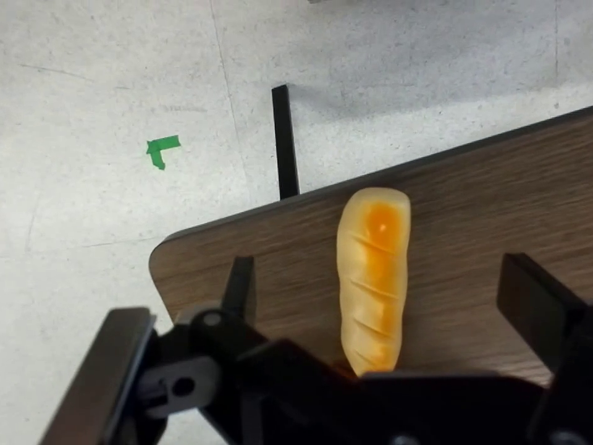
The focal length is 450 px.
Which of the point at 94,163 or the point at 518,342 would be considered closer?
the point at 518,342

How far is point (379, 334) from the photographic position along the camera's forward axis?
0.23 metres

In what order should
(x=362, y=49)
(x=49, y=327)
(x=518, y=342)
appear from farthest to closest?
(x=49, y=327)
(x=362, y=49)
(x=518, y=342)

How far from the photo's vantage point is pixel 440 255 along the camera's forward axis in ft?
0.75

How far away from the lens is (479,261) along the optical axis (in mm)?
226

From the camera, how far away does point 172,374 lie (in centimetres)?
11.1

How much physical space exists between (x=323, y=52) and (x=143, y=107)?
416 mm

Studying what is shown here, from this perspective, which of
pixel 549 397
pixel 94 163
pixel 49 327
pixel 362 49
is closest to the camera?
pixel 549 397

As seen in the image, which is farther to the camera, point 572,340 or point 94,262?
point 94,262

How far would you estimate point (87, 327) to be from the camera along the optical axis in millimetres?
1226

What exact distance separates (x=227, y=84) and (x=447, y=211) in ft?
2.72

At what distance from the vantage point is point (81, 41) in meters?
0.99

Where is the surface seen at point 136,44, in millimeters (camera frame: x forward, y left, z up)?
(972, 341, 378)

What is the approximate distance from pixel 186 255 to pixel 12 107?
1047 millimetres

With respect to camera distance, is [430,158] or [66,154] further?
[66,154]

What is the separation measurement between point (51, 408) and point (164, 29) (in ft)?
3.65

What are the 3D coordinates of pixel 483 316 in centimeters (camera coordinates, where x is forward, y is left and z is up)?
(23.5, -9.8, -4.9)

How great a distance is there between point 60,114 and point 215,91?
0.38m

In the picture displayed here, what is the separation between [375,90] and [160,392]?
0.89 m

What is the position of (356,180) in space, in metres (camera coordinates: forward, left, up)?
(0.232, -0.031, 0.022)

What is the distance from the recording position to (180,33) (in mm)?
949

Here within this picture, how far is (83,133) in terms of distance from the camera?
1.06 m

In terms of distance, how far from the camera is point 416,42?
878 mm
